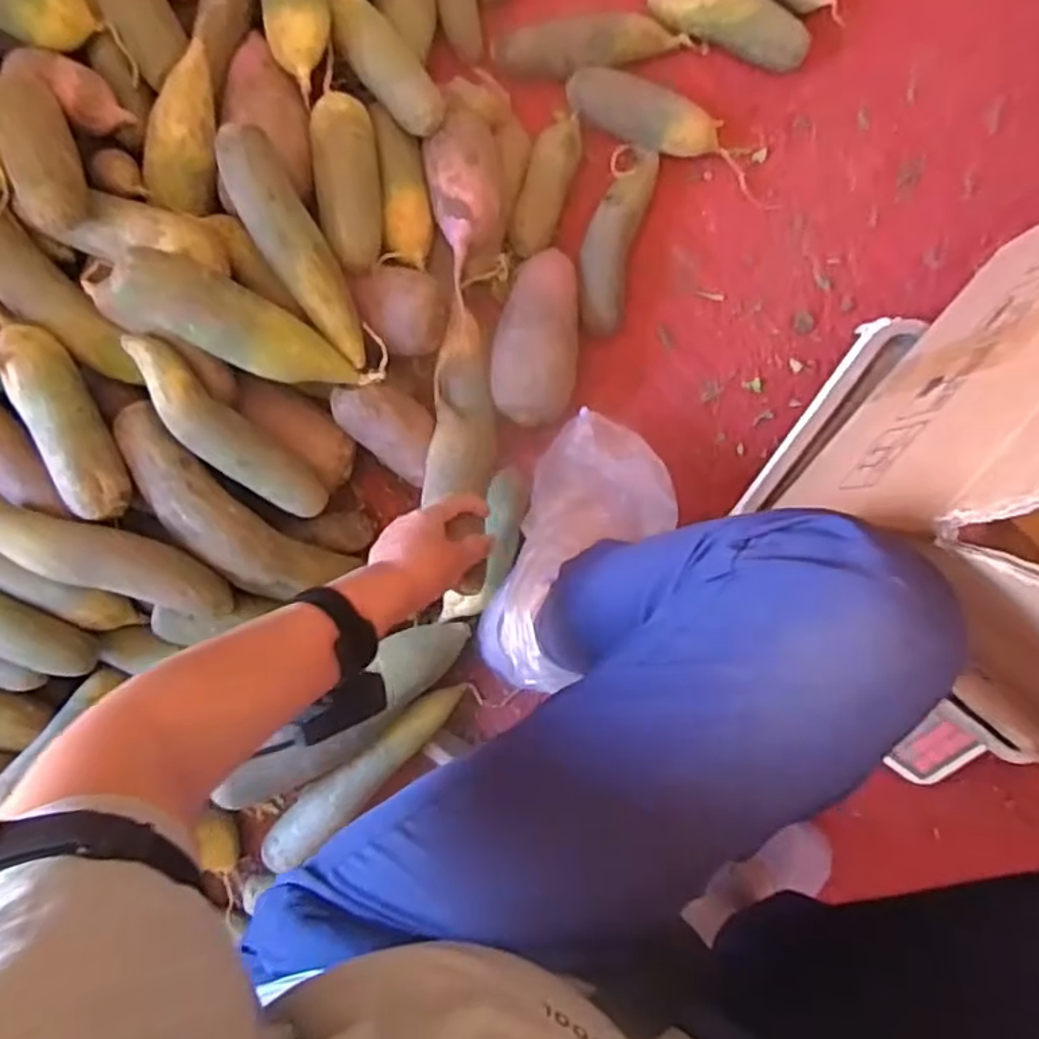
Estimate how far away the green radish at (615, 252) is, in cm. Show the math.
Edges: (637, 148), (589, 333)
True size ≈ 18.6 cm
Size in pixels = sqrt((637 - 589)^2 + (333 - 148)^2) = 191 px
Focal length ≈ 770 px
Distance from the camera = focal length * true size / size in pixels = 770 * 18.6 / 191 = 75.0 cm
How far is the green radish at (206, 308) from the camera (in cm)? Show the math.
Edges: (85, 285), (359, 381)
True size ≈ 25.0 cm
Size in pixels = sqrt((359 - 85)^2 + (381 - 285)^2) = 290 px
Distance from the camera = focal length * true size / size in pixels = 770 * 25.0 / 290 = 66.4 cm
